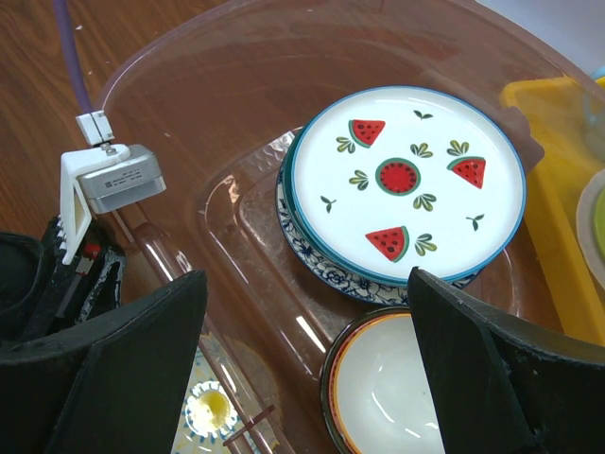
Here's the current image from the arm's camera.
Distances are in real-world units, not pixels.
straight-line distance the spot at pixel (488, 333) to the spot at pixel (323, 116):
12.3 inches.
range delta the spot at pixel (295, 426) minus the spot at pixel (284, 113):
-4.9 inches.
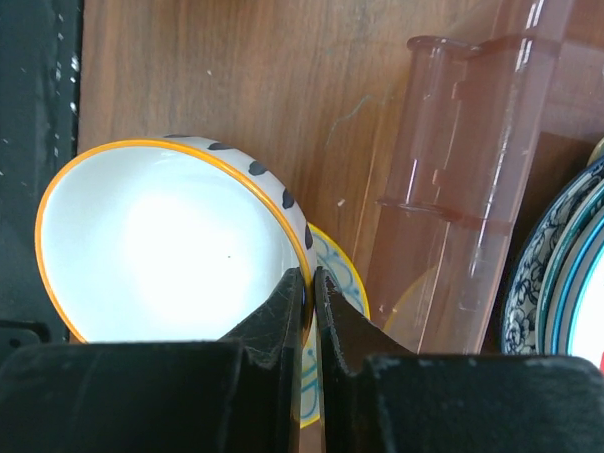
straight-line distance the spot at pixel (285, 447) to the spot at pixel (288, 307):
1.4 inches.
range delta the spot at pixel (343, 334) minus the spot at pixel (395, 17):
-5.9 inches.
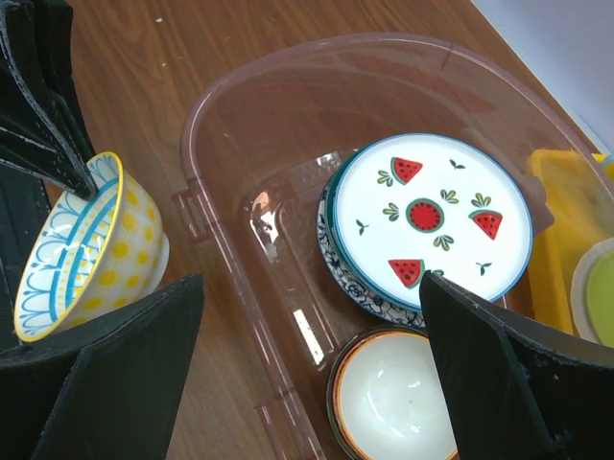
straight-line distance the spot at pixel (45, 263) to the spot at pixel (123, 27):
17.7 inches.
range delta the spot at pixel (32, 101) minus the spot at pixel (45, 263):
-1.5 inches.
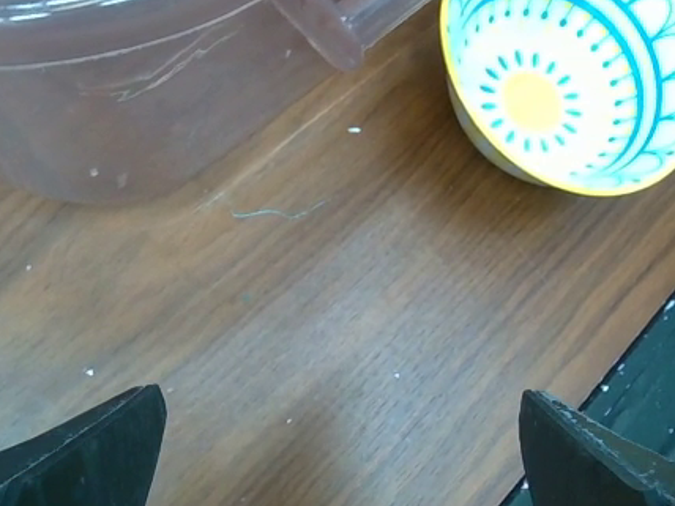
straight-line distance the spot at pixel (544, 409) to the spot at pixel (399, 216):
6.3 inches.
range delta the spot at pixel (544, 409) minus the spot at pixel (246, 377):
-4.7 inches.
